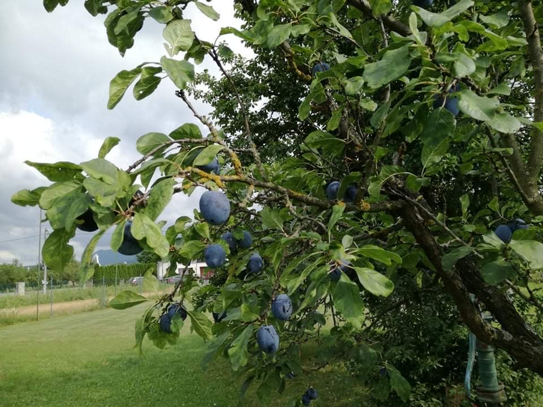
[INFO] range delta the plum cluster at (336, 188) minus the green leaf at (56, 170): 17.8 in
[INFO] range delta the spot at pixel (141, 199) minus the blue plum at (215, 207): -4.5 in
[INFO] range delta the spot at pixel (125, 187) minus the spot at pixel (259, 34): -9.1 in
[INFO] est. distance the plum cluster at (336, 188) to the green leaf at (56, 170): 22.6 in
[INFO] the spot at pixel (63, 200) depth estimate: 24.3 in
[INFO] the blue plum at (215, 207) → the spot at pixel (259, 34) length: 11.2 in
